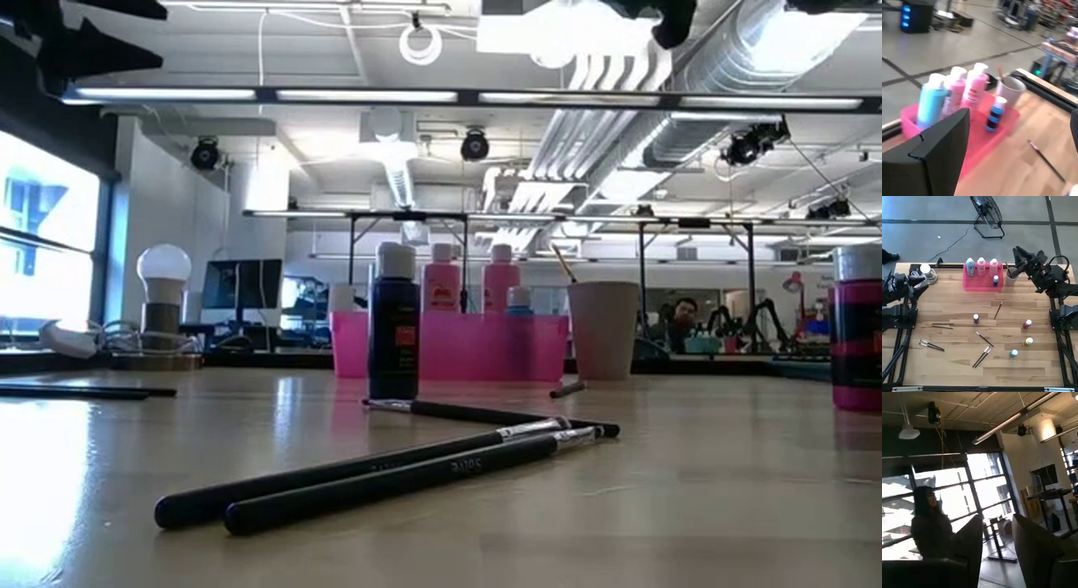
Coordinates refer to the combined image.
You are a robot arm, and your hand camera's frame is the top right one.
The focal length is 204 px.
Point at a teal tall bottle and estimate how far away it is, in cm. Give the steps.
Pixel: (930, 102)
Endpoints: (920, 98), (942, 104)
Span in pixels = sqrt((942 - 920)^2 + (104 - 98)^2) = 23 px
Real span: about 4.6 cm
Depth = focal length * real span / span in pixels = 204 * 4.6 / 23 = 40.8 cm
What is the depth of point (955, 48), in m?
3.430
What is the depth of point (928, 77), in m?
2.396
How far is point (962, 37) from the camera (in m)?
4.073
